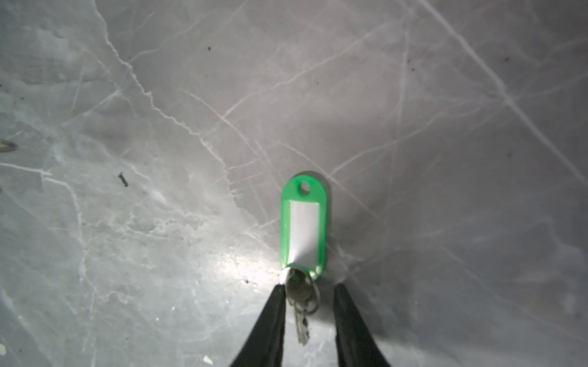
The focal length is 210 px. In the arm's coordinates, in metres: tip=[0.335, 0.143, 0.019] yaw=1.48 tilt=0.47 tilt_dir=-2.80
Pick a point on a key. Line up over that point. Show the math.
Key: at (300, 327)
Where the gripper would land: (305, 293)
Gap right in the picture ≈ -0.002 m
Gap up in the picture ≈ -0.018 m
Picture right, in the arm's axes = (cos(yaw), sin(yaw)) = (cos(1.48), sin(1.48)) = (0.091, 0.996)
Picture up, in the arm's axes = (-sin(yaw), cos(yaw)) = (-0.996, 0.091)
Move = gap right · picture right + gap up · picture up = -0.002 · (0.091, 0.996) + (-0.018) · (-0.996, 0.091) = (0.018, -0.004) m
Goal = tip + move = (0.335, 0.143) + (0.018, -0.004) = (0.353, 0.139) m
Length of the move = √(0.018² + (-0.004)²) = 0.018 m
Lined up to begin with (within 0.02 m)? 0.018 < 0.02, so yes
